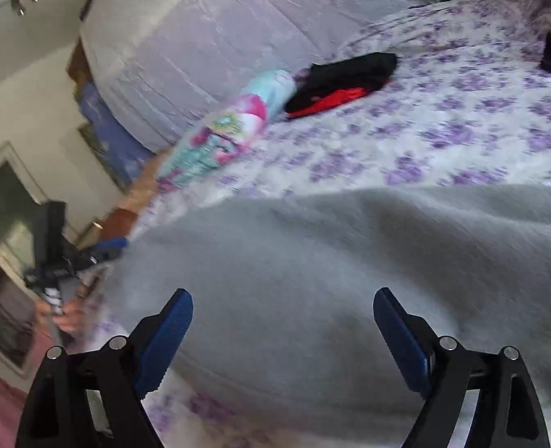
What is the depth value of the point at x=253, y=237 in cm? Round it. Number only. 27
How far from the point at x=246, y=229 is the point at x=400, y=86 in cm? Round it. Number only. 40
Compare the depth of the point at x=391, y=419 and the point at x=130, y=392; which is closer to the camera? point at x=130, y=392
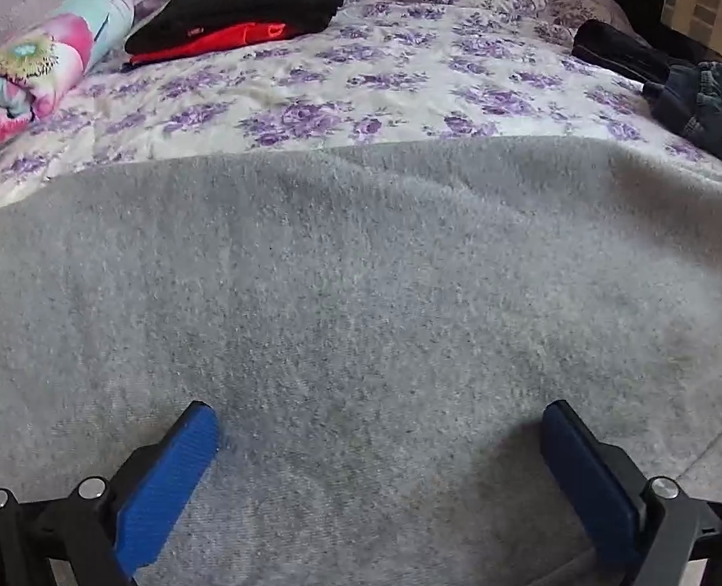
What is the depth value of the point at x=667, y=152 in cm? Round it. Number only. 24
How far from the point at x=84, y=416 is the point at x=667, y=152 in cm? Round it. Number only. 40
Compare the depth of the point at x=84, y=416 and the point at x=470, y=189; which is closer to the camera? point at x=84, y=416
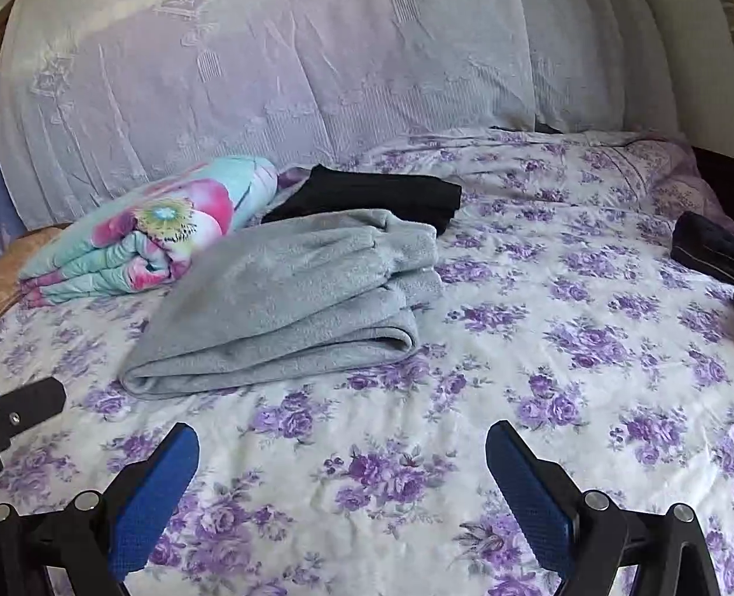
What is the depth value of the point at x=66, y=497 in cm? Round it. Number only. 14
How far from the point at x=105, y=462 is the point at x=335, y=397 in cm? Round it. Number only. 17
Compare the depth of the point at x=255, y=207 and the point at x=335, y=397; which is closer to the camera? point at x=335, y=397
